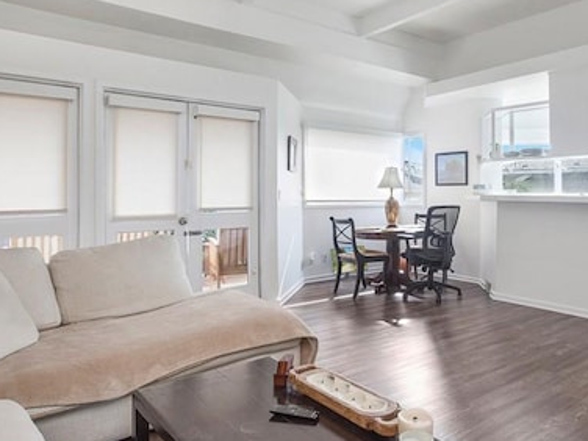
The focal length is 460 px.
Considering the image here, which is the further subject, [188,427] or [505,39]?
[505,39]

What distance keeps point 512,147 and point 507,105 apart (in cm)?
56

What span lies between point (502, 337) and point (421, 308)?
1.07 meters

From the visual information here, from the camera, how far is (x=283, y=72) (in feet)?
18.1

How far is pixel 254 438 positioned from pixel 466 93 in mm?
5178

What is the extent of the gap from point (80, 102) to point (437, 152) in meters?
4.52

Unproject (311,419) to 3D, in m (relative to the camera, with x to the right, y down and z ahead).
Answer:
(0.07, 0.67, 1.59)

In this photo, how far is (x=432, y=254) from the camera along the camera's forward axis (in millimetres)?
5093

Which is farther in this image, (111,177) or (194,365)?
(111,177)

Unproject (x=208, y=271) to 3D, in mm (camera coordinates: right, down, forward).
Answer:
(-791, 475, 4562)

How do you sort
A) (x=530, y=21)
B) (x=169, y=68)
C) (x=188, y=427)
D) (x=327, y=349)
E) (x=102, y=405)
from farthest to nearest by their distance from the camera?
(x=530, y=21) → (x=169, y=68) → (x=327, y=349) → (x=102, y=405) → (x=188, y=427)

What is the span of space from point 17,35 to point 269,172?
2345 millimetres

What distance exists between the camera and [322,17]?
16.3 ft

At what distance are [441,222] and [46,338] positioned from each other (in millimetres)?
4100

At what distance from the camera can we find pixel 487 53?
5524mm

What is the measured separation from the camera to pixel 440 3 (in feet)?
13.9

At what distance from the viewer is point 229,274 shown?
4667 mm

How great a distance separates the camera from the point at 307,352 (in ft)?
8.97

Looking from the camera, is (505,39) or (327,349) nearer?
(327,349)

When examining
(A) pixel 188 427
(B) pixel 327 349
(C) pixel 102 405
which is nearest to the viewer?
(A) pixel 188 427

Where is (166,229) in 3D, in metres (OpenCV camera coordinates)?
(-1.13, 0.07, 4.34)

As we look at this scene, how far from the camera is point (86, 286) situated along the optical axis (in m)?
2.86

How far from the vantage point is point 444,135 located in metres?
6.24
